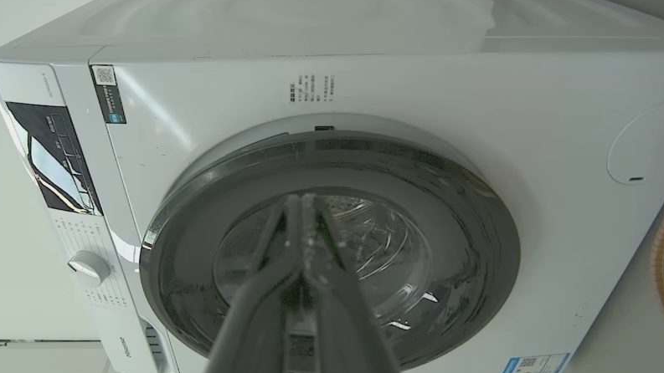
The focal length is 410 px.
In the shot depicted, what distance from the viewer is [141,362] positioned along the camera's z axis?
26.18 inches

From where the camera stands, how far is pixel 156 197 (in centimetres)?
49.6

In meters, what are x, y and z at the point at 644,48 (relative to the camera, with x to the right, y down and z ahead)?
(0.344, -0.153, 0.476)

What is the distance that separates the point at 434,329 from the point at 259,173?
0.37m

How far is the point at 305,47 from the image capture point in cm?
45.1

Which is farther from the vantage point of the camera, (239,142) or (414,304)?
(414,304)

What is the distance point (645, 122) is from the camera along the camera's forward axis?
0.51 m

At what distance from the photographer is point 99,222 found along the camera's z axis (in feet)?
1.70

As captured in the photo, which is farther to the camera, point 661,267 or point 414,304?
point 414,304

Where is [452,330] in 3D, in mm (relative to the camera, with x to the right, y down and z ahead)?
(175, 212, 622)

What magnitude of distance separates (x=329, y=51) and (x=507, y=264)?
34.8 centimetres

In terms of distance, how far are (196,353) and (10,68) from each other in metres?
0.48

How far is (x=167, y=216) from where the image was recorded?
0.45 m

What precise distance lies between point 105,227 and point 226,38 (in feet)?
0.96

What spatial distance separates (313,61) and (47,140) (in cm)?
32.8

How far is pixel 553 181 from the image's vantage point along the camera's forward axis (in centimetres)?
54.1

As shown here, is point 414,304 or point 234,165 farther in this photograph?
point 414,304

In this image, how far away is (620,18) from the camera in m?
0.58

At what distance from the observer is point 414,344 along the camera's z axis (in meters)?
0.65

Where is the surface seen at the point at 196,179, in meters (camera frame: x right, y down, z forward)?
(-0.151, -0.008, 0.449)

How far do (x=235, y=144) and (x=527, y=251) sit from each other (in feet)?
1.41
